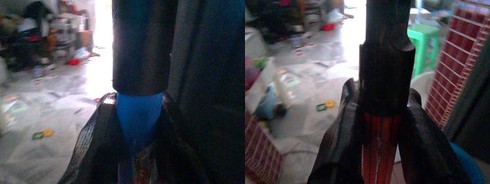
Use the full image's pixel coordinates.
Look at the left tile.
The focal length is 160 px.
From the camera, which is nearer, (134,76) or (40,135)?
(134,76)

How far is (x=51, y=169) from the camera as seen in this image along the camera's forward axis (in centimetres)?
91.3

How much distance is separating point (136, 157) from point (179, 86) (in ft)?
1.868

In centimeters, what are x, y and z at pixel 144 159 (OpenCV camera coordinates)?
(1.0, 3.3, 7.3)

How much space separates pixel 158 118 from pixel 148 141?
1.2cm

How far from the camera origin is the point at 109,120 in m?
0.066

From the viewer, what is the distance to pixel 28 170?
900 mm

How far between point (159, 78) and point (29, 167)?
112.0cm

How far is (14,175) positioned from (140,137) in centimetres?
110.4

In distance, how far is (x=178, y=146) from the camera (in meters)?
0.058

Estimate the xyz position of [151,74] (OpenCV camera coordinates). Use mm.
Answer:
(11, -6, 59)

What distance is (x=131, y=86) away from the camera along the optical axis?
0.199 ft

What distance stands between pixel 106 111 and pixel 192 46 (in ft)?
1.784

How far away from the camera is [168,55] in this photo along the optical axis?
62 millimetres

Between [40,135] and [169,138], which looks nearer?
[169,138]

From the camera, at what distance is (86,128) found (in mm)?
67

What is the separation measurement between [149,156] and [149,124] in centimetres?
1.8

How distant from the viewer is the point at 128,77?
2.37 inches

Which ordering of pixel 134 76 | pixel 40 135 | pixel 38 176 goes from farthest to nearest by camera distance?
pixel 40 135 > pixel 38 176 > pixel 134 76

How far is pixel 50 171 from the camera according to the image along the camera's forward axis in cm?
90.3

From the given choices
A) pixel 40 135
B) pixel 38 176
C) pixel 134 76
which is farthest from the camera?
pixel 40 135

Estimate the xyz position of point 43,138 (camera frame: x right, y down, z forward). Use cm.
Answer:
(-57.8, 35.4, 113.4)

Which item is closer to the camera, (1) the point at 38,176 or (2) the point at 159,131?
(2) the point at 159,131
